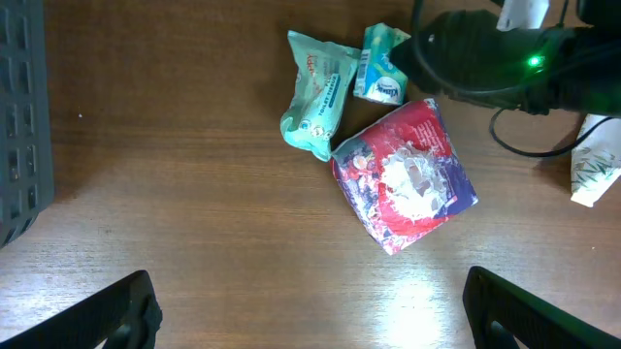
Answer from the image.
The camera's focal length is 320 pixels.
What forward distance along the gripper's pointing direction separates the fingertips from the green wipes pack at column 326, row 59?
26 centimetres

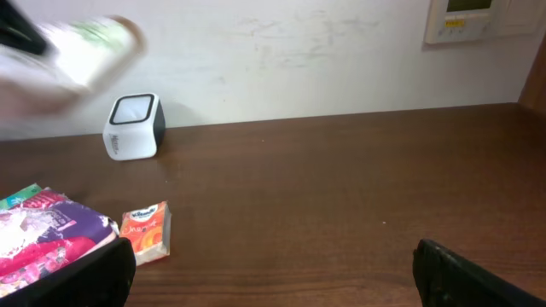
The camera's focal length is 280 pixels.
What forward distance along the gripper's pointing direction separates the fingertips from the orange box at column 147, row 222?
19 centimetres

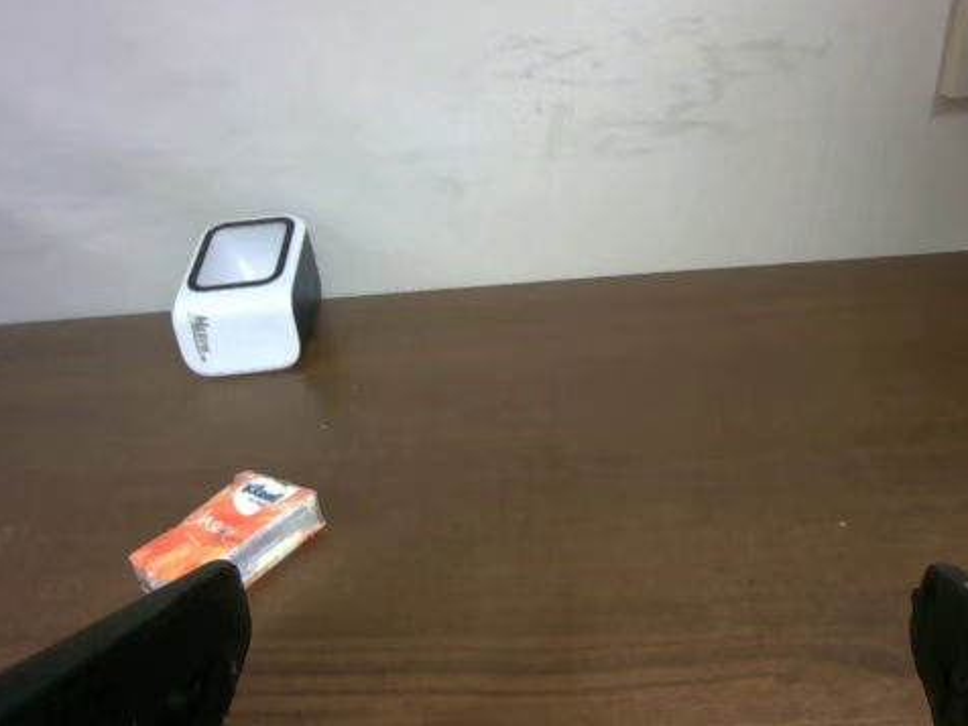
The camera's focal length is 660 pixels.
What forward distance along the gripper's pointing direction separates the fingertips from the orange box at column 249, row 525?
19 centimetres

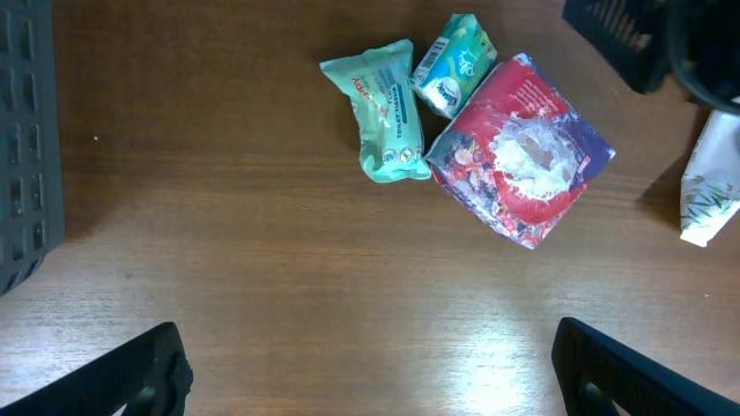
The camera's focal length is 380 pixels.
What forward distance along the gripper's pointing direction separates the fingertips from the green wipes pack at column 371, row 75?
26 centimetres

